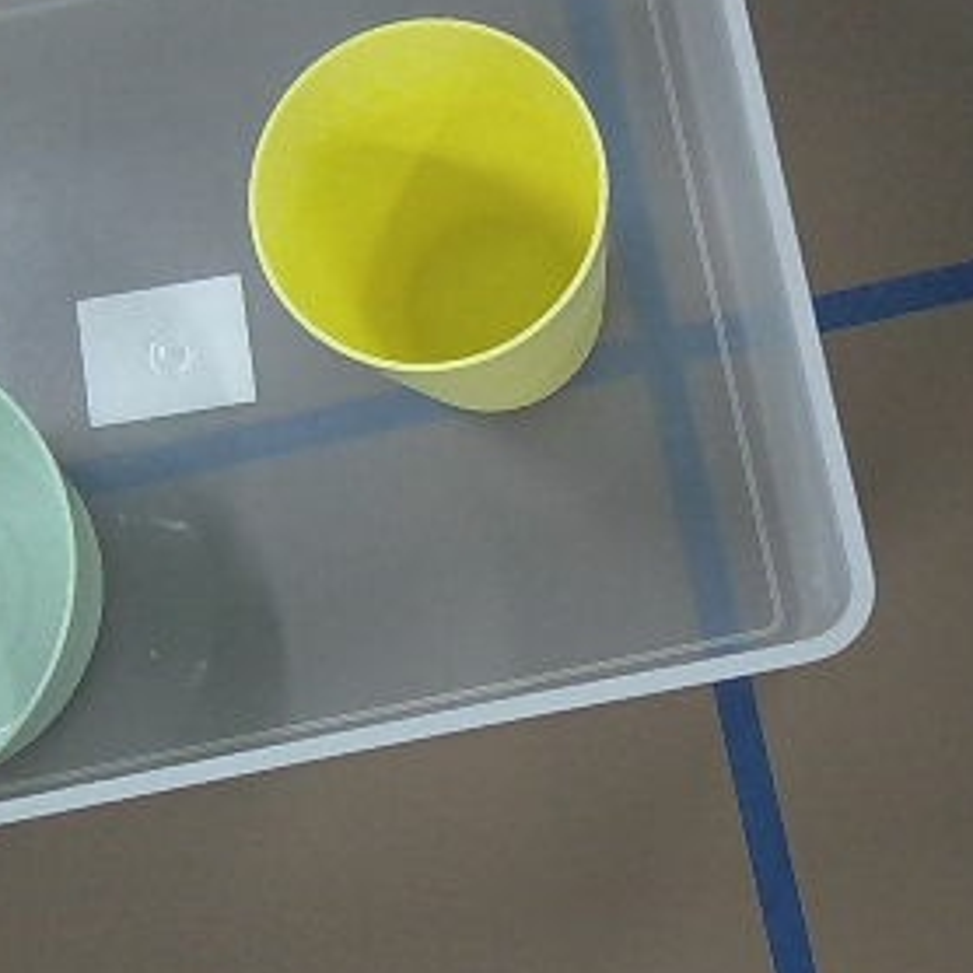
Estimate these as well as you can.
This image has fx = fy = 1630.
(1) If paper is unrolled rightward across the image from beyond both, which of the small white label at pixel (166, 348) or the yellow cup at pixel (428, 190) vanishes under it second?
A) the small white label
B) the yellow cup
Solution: B
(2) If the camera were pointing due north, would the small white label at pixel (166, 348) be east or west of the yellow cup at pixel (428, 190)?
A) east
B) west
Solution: B
